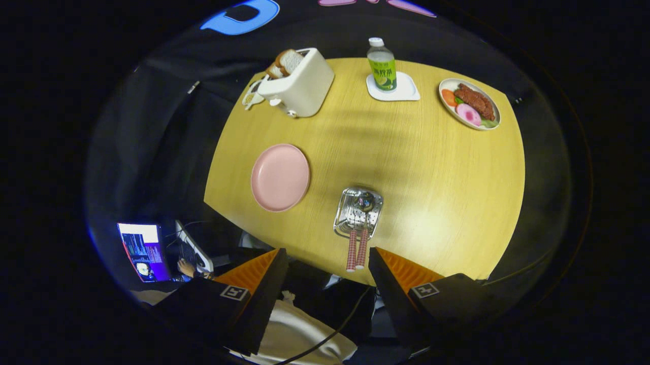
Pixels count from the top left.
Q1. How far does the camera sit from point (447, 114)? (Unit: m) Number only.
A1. 0.306

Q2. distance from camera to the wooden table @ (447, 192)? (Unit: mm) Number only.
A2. 300

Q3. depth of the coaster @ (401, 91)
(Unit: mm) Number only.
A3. 343

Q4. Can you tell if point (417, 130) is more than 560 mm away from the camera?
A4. no

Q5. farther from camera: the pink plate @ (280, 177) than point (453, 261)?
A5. yes

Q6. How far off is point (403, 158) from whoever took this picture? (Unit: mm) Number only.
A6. 346

